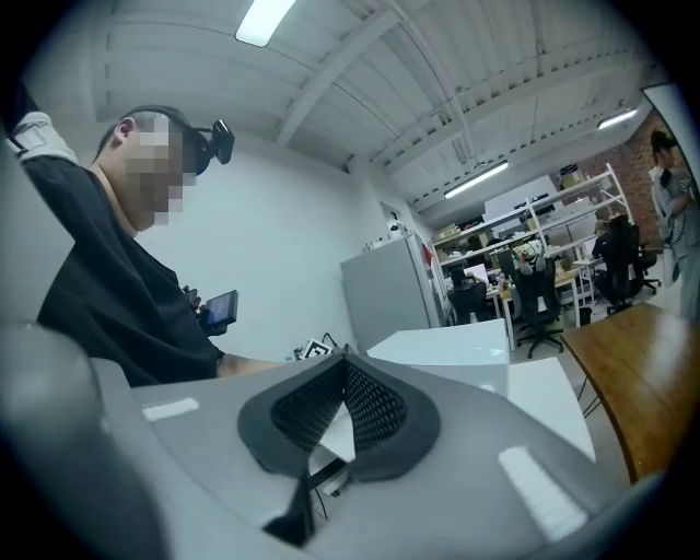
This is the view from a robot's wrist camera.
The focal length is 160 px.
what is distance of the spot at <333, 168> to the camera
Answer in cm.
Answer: ~170.9 cm
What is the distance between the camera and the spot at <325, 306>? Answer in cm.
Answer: ~115.4 cm
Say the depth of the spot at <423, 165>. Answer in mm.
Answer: ~2226 mm
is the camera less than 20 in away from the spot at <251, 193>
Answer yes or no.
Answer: no
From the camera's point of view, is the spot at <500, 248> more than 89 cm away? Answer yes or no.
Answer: yes
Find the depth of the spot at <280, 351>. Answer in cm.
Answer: ~85.7 cm
